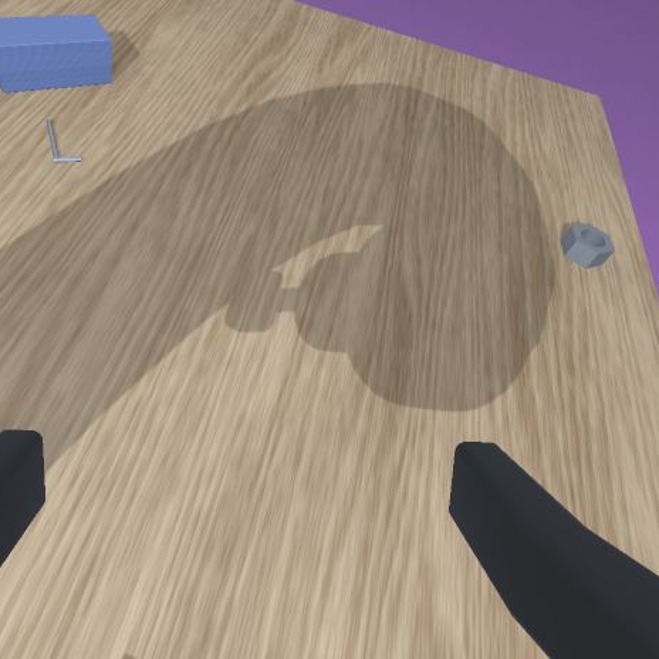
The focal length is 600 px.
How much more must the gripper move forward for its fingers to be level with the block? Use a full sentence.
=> The forward distance from the fingertips along the approach axis to the block is 0.300 m.
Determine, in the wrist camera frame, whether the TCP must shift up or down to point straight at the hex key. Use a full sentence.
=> In the camera picture, the vertical way to aim at the hex key is up.
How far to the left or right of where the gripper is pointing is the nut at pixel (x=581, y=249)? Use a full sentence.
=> With respect to the gripper tips, the lateral displacement of the nut at pixel (x=581, y=249) is 0.206 m right.
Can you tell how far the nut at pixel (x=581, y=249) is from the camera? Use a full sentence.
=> The estimated depth of the nut at pixel (x=581, y=249) from the camera is 0.380 m.
